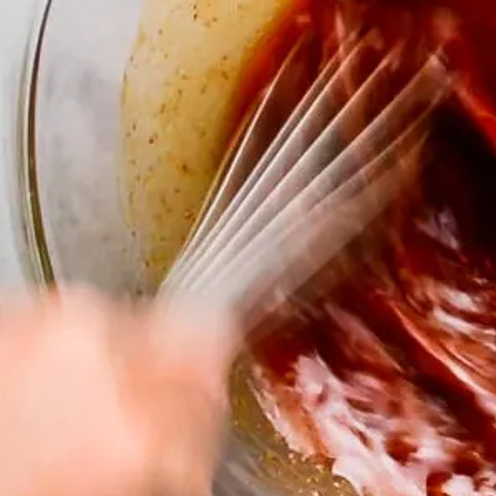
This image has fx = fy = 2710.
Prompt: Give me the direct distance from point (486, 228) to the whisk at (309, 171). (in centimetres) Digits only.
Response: 4.0

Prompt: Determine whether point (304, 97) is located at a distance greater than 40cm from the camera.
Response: Yes.

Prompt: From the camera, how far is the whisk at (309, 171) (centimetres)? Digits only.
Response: 54.2

